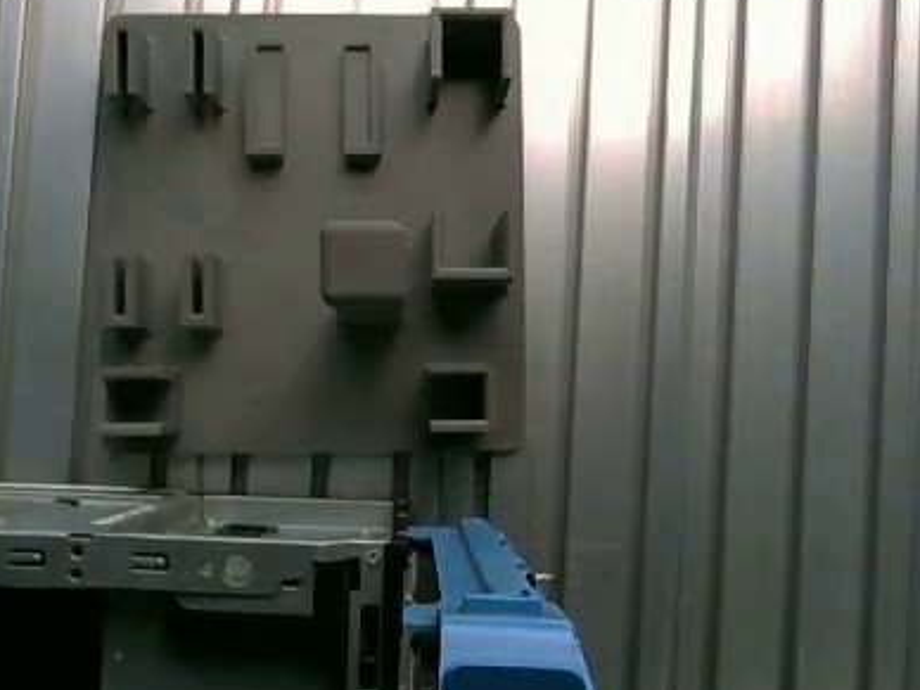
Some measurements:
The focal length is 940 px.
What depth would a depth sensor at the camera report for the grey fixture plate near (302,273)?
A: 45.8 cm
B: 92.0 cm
A
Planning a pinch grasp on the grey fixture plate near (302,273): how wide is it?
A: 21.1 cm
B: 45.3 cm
A
